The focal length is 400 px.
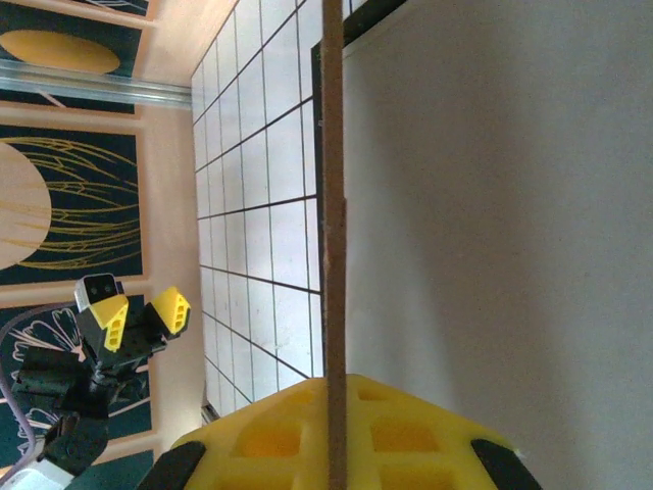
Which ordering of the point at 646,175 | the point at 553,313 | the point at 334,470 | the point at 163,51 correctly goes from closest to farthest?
the point at 334,470 → the point at 646,175 → the point at 553,313 → the point at 163,51

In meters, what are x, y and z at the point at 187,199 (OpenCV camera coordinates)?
(-0.318, -0.114, 0.921)

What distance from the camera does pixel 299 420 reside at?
7.0 centimetres

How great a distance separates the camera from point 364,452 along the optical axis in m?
0.062

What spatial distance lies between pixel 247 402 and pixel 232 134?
0.431 m

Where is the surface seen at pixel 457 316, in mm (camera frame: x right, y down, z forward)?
(85, 44, 259)

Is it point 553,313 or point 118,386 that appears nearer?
point 553,313

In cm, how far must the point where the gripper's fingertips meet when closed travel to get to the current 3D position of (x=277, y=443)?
2.4

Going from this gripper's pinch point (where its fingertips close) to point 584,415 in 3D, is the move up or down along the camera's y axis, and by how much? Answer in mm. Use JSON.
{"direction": "down", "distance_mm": 46}

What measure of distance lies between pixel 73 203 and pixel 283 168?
0.578m

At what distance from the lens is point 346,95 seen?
1.154ft

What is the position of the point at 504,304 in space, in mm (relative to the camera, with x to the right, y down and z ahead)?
(101, 31, 228)

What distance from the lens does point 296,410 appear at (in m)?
0.073

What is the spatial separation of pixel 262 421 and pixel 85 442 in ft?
1.894

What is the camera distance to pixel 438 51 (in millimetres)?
259

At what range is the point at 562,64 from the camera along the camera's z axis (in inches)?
7.59

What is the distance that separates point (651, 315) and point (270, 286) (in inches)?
16.45

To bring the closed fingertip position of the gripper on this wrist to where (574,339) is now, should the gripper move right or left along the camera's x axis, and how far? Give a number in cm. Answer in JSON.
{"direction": "right", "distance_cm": 11.9}

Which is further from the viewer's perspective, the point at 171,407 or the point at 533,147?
the point at 171,407

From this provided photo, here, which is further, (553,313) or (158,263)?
(158,263)

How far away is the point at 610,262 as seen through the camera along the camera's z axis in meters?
0.180

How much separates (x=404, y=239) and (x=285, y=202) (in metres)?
0.212

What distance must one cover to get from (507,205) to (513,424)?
0.124m

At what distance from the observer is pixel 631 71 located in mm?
169

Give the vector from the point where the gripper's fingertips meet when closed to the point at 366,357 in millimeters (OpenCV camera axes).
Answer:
(33, 60, 256)

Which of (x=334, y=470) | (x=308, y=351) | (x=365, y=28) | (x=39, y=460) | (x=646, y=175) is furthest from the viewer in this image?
(x=39, y=460)

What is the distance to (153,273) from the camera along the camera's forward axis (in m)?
0.891
